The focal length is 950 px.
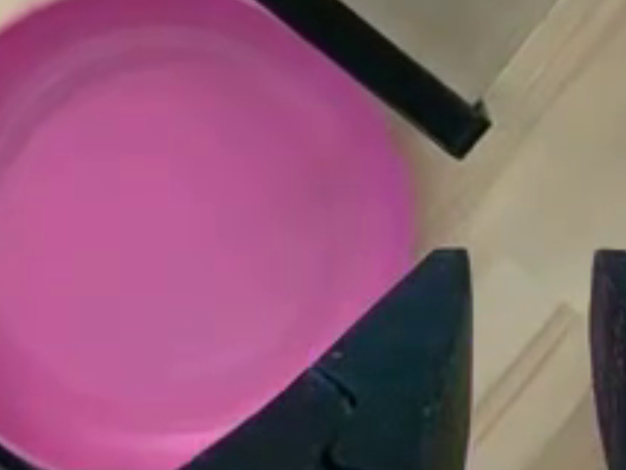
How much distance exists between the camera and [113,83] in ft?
1.274

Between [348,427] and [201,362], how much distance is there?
34.0 cm

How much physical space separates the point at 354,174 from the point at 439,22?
157mm

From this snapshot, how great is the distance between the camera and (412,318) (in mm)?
85

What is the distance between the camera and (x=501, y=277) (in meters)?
0.384

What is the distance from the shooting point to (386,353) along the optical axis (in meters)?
0.078

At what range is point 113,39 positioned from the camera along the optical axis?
0.382m

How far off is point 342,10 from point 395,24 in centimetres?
2.8

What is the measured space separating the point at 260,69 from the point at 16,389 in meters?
0.159

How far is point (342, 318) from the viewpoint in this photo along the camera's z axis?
390 millimetres

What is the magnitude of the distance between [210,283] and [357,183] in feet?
0.236

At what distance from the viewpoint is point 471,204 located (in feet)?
1.249

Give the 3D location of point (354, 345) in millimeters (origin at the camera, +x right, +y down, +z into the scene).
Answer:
(4, 9, 81)

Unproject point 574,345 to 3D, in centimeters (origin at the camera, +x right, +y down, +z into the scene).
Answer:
(10.7, 4.5, 38.4)

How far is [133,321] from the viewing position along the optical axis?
1.323 feet

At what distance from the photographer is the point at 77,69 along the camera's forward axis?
38.6 centimetres

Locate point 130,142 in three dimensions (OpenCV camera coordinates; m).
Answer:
(-0.071, -0.038, 0.392)

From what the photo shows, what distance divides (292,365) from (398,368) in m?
0.324
